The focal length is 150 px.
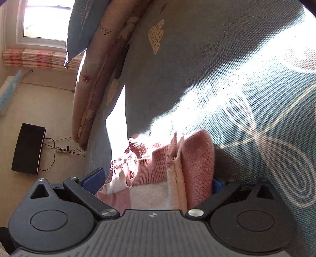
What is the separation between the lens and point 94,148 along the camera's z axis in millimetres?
866

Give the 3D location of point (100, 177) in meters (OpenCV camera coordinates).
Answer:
(-0.043, 0.034, 0.112)

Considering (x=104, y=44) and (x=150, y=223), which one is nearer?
(x=150, y=223)

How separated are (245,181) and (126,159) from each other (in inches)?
10.34

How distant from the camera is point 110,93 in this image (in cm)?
65.7

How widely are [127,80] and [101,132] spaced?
14.21 inches

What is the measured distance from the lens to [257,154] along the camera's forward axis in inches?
3.72

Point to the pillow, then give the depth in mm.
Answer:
(83, 25), 447 mm

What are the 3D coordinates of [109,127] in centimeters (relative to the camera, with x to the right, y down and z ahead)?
(-17.0, -3.2, 55.4)

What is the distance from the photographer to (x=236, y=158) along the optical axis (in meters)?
0.113

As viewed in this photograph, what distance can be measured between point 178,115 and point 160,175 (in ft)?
0.269

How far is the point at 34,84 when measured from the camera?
76.93 inches

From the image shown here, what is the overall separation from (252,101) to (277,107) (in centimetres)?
2.5

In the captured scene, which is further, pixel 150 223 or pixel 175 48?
pixel 175 48

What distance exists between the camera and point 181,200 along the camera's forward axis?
0.112 metres

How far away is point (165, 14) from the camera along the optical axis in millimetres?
271

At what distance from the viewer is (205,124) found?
0.149 metres

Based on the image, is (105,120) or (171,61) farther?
(105,120)
